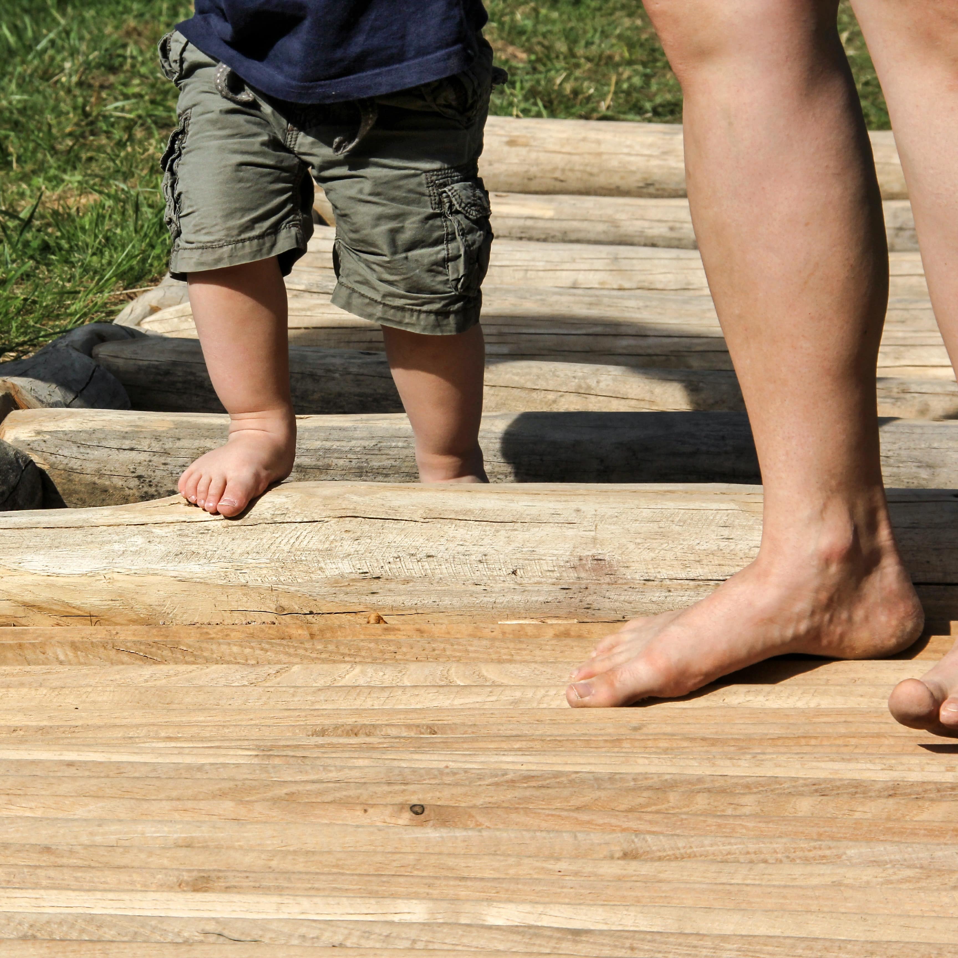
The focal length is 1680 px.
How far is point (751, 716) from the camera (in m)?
1.035
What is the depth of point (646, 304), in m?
1.833
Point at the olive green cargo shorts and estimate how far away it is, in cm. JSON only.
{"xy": [358, 175], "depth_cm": 125.9}
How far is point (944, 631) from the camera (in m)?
1.119
